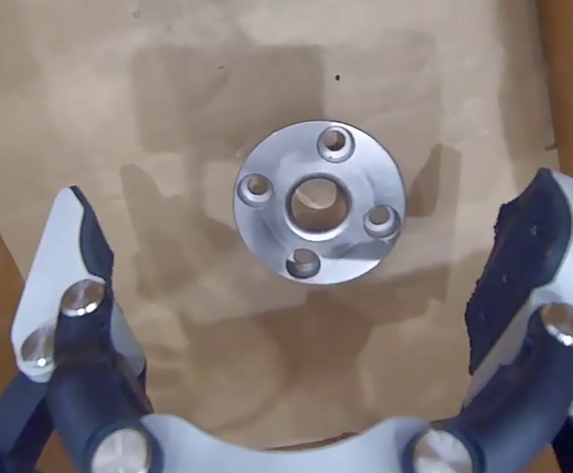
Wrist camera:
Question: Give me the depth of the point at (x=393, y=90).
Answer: around 14.0 cm

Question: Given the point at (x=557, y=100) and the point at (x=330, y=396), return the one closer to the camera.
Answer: the point at (x=557, y=100)

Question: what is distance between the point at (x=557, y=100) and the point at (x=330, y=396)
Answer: around 15.0 cm

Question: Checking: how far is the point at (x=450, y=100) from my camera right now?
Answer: around 14.0 cm

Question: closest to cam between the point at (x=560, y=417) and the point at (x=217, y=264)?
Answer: the point at (x=560, y=417)

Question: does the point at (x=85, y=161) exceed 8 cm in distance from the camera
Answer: yes

